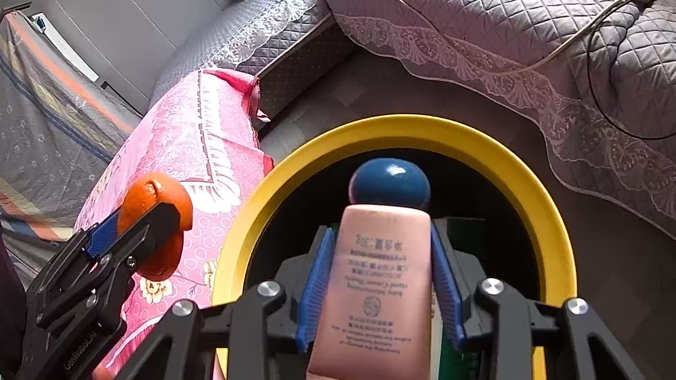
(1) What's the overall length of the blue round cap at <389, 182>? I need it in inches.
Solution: 1.2 inches
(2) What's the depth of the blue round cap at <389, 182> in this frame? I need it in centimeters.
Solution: 10.6 centimeters
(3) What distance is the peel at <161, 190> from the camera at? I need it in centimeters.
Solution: 12.5 centimeters
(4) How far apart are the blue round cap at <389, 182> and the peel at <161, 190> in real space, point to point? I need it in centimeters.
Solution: 12.2 centimeters
